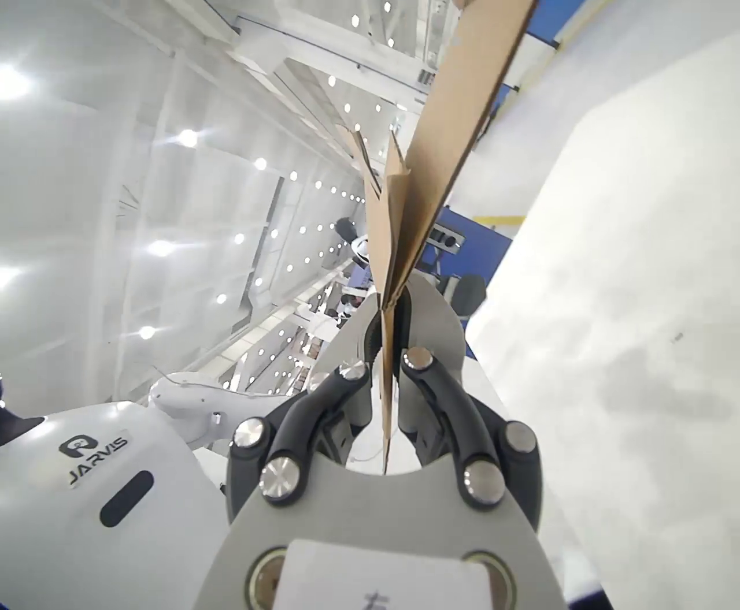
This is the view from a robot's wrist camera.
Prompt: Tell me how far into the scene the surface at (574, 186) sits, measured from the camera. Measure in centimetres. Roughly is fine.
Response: About 53 centimetres.

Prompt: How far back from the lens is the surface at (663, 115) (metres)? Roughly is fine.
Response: About 0.37 metres.

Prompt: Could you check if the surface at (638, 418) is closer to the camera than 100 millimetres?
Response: No.

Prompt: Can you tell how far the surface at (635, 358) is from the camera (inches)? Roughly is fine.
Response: About 11 inches.

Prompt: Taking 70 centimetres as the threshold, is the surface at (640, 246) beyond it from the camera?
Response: No.

